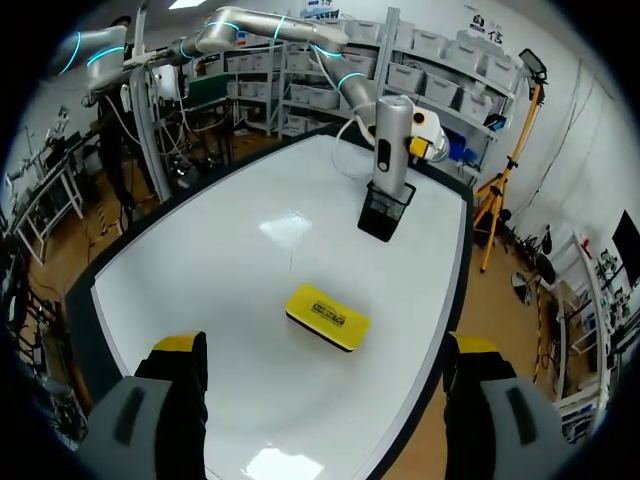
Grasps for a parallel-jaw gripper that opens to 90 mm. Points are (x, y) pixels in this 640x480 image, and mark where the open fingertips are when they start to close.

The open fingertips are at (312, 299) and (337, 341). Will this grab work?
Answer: No

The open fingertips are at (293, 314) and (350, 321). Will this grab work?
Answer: No

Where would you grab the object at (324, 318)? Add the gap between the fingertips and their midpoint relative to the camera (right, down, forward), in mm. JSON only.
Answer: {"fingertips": [[309, 343], [333, 295]], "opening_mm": 81, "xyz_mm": [-4, 102, 280]}

